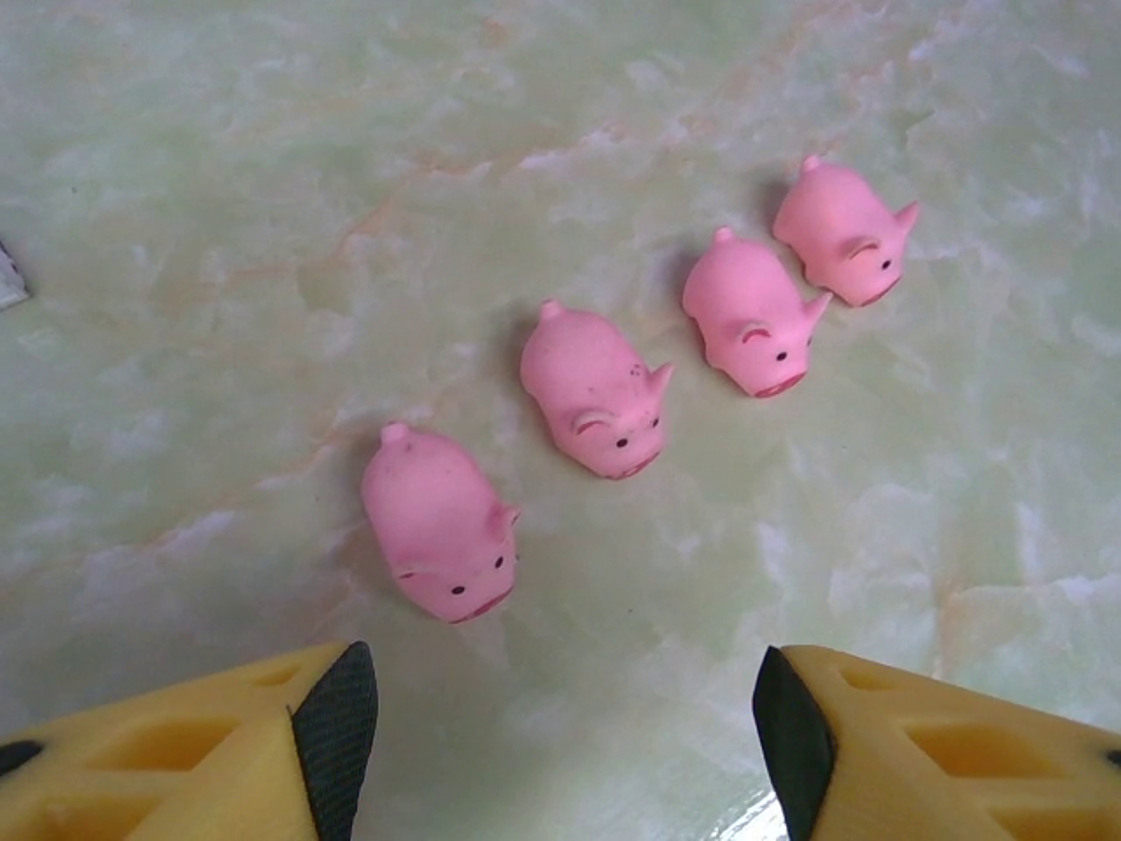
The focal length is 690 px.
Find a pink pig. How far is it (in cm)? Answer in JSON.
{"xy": [442, 521], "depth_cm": 15.8}
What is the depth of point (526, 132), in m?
0.232
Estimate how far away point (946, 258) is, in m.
0.247
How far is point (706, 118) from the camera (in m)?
0.249
